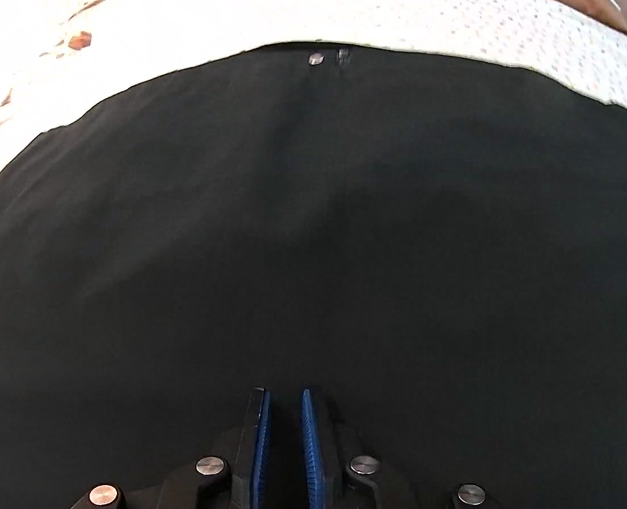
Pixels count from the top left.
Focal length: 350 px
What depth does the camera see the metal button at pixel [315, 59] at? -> 236mm
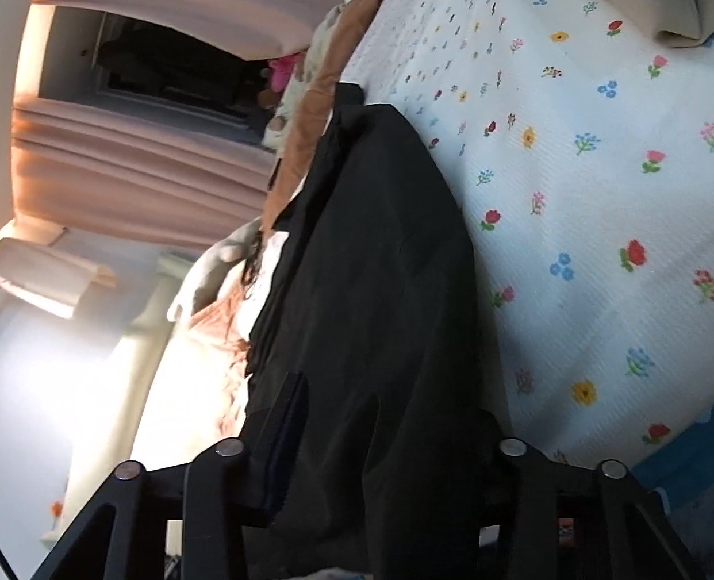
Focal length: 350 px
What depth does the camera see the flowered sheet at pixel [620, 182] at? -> 59mm
